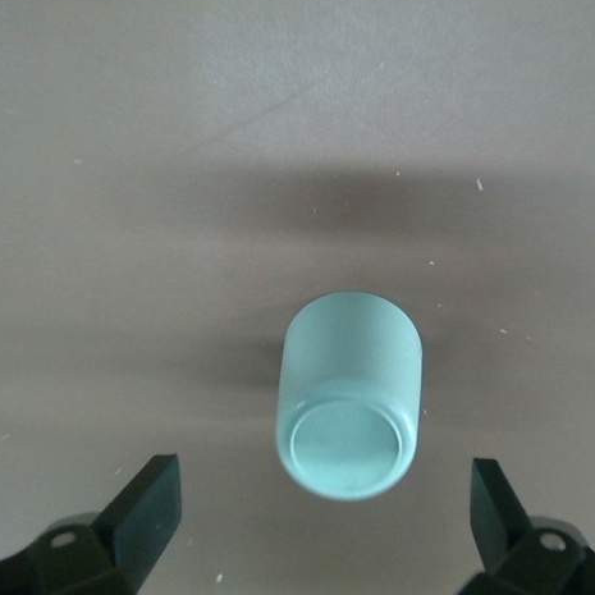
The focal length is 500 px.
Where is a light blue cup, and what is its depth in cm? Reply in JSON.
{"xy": [351, 364], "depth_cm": 19.9}
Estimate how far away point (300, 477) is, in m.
0.195
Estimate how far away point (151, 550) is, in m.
0.129
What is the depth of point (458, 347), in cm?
26.6
